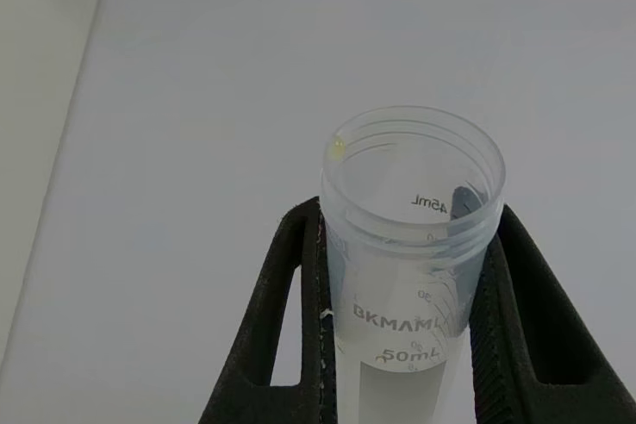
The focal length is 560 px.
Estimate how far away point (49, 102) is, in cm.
33.8
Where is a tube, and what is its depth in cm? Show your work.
Position in the image: (411, 178)
Edges: (392, 372), (421, 106)
Apparent size = sqrt((421 - 392)^2 + (372 - 106)^2) = 268 px
Real size ≈ 7.5 cm
Distance from the camera = focal length * real size / apparent size = 560 * 7.5 / 268 = 15.7 cm
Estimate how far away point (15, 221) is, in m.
0.32
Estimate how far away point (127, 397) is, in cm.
31.3
